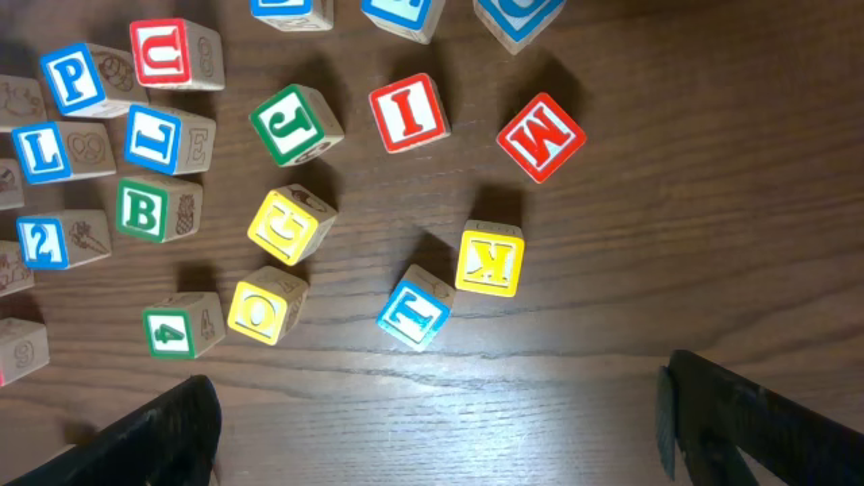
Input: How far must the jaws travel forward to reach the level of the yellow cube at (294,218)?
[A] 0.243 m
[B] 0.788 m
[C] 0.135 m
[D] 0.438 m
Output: C
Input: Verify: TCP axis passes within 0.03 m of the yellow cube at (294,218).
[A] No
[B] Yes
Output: A
